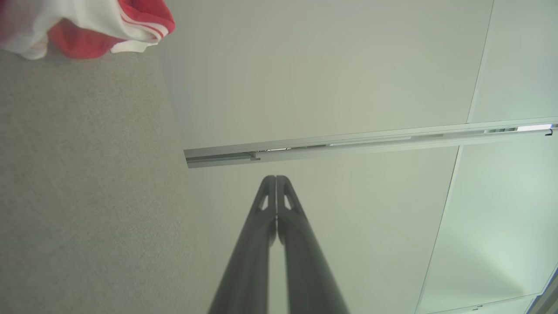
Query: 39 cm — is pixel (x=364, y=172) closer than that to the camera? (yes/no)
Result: no
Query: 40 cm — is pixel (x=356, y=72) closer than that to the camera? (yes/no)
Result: no
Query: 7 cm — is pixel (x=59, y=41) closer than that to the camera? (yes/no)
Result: no
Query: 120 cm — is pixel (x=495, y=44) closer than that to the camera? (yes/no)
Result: yes
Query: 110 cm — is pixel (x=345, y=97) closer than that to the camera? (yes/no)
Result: yes
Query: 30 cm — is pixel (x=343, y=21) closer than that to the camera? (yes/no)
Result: no
